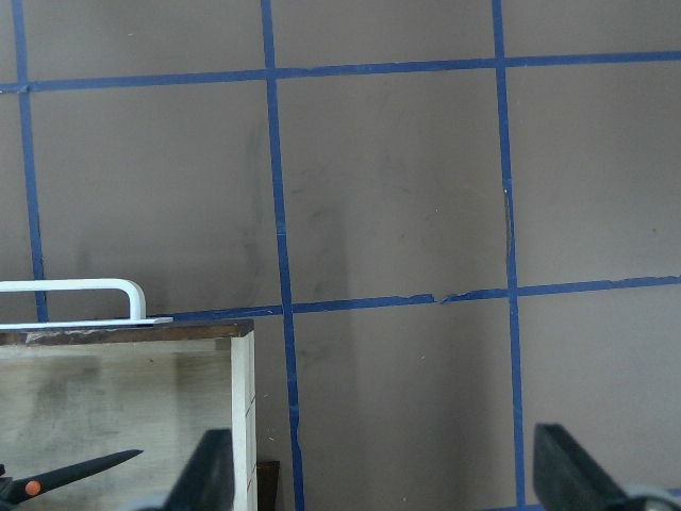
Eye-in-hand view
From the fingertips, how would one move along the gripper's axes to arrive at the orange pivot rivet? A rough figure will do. left: 0.23 m; down: 0.12 m; forward: 0.18 m
